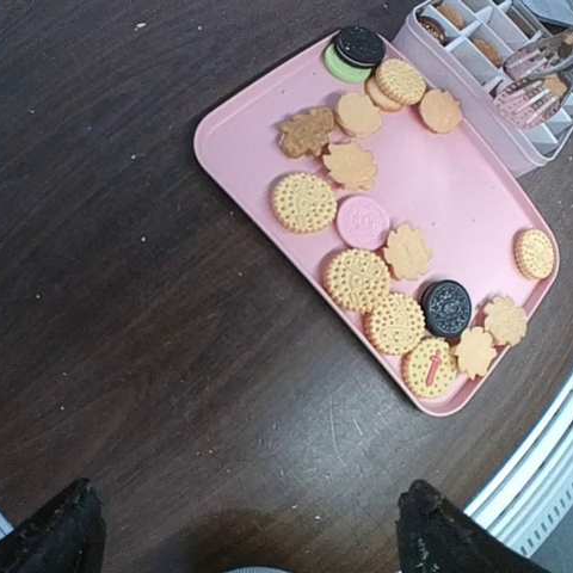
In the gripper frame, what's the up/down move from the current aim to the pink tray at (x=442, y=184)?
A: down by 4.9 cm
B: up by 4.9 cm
B: up by 4.9 cm

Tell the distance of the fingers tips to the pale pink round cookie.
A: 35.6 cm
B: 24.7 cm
B: 24.7 cm

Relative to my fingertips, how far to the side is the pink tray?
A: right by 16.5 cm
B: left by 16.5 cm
A: right by 16.5 cm

